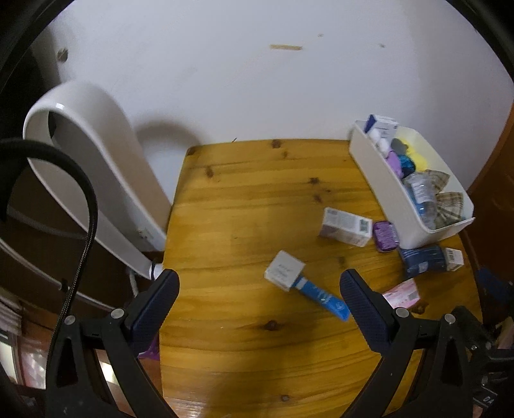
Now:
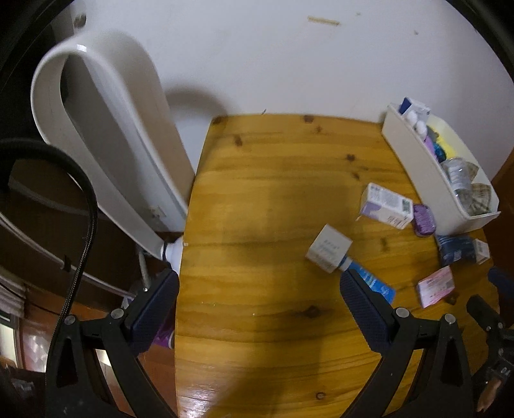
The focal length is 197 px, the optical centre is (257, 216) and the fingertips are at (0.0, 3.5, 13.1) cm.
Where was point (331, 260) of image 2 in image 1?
[285, 281]
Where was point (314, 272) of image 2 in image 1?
[274, 291]
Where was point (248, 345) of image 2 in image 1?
[221, 353]
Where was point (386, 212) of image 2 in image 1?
[343, 233]
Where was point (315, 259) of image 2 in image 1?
[272, 280]
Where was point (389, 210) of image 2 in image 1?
[346, 231]
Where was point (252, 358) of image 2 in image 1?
[225, 364]
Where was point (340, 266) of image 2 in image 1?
[295, 286]
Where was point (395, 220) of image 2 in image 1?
[353, 239]
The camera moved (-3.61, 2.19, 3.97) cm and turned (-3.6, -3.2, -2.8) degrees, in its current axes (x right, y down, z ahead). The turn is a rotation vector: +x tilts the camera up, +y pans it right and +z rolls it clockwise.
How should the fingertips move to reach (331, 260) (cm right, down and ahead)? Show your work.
Match in image 1: (285, 281)
Lens distortion: too large to triangulate
Depth ~ 20.8 cm
Right of the camera ~ 8.4 cm
Down from the camera ~ 5.0 cm
Offset = (right, down, depth) - fingertips = (8.4, 5.0, 20.8) - (0.0, 3.5, 13.1) = (8.4, 1.5, 7.7) cm
Between the fingers? no
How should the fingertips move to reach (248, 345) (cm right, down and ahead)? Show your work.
Match in image 1: (221, 353)
Lens distortion: too large to triangulate
Depth ~ 18.6 cm
Right of the camera ~ -1.0 cm
Down from the camera ~ 14.4 cm
Offset = (right, down, depth) - fingertips = (-1.0, 14.4, 18.6) - (0.0, 3.5, 13.1) = (-1.0, 10.9, 5.5) cm
Between the fingers? no
